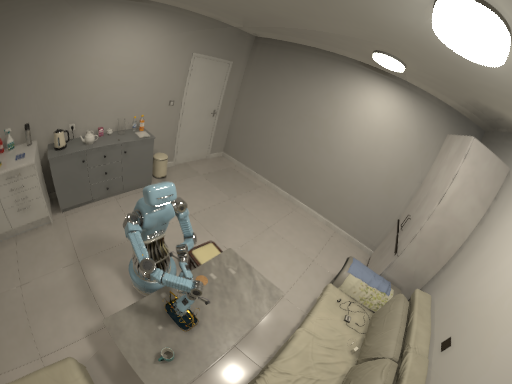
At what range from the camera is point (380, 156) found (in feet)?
8.839

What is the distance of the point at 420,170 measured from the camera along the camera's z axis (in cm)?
235.3

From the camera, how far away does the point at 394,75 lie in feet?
7.234

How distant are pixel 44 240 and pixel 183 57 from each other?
10.279ft

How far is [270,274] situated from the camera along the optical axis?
91.95 inches

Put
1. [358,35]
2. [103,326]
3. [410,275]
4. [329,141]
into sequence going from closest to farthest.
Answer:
[103,326], [358,35], [410,275], [329,141]

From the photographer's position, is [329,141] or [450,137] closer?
[450,137]

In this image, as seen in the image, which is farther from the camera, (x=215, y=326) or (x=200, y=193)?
(x=200, y=193)

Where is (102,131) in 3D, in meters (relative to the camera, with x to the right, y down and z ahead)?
(-2.020, -0.796, 2.181)

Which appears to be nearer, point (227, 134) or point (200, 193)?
point (200, 193)

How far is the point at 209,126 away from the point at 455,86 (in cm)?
393.0

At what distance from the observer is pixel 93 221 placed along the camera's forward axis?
2069 mm

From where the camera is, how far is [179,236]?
240.6 cm

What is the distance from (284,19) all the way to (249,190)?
9.139ft

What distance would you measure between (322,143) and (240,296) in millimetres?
2624

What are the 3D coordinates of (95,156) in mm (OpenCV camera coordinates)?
(-1958, -433, 2025)

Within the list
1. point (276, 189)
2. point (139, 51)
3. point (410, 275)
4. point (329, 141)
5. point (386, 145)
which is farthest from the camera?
point (276, 189)

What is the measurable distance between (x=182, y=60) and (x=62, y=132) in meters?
1.989

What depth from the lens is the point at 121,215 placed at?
233.3 centimetres

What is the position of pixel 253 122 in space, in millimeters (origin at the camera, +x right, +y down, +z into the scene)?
(-48, -1345, 3927)

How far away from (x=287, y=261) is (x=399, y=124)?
246.3 centimetres

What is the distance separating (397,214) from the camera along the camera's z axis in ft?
8.911

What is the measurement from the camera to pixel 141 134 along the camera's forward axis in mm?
2529
